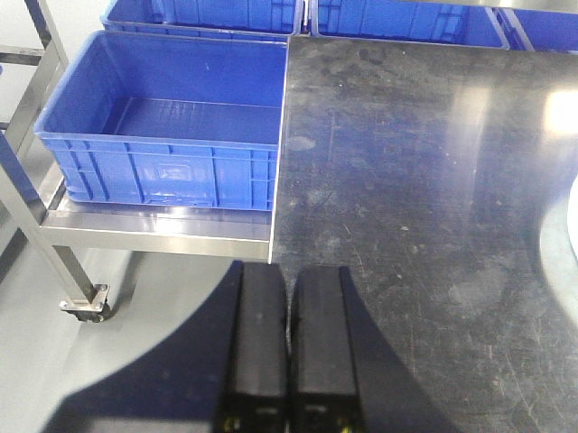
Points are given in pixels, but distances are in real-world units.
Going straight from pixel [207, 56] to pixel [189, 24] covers 238mm.
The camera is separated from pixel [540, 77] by 440mm.
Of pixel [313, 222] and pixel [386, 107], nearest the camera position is pixel [313, 222].
